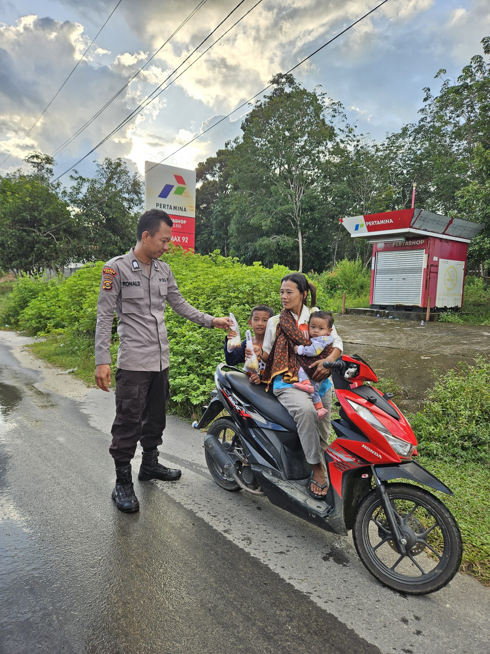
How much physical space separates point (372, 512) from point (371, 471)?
220 mm

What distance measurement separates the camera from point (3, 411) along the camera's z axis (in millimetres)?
5371

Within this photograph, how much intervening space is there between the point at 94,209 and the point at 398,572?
30.7 m

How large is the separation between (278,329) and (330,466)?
41.9 inches

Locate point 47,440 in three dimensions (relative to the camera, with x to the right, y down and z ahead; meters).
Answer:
(-2.13, 1.22, 4.35)

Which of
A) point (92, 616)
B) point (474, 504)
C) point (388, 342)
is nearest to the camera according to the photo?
point (92, 616)

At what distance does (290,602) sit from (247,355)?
159cm

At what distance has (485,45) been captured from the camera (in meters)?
18.7

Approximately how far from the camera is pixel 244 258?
34.1 m

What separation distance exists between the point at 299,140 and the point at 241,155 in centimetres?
515

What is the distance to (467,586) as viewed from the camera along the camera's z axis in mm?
2252

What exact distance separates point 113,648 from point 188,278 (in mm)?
5711

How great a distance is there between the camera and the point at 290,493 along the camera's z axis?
261 centimetres

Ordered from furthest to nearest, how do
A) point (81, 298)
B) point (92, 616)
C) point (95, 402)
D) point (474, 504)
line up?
point (81, 298)
point (95, 402)
point (474, 504)
point (92, 616)

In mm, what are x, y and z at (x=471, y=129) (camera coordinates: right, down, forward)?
(12290, -10711, 21922)

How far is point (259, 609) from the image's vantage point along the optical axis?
2041 millimetres

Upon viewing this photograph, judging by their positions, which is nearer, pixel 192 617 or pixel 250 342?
pixel 192 617

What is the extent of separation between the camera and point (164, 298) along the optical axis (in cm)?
335

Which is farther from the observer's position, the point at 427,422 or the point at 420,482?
the point at 427,422

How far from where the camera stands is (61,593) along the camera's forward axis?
211 centimetres

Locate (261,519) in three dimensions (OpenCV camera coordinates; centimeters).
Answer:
(12, 138, 290)

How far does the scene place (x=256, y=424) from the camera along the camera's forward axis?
9.52 ft

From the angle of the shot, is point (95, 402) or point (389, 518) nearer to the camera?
point (389, 518)
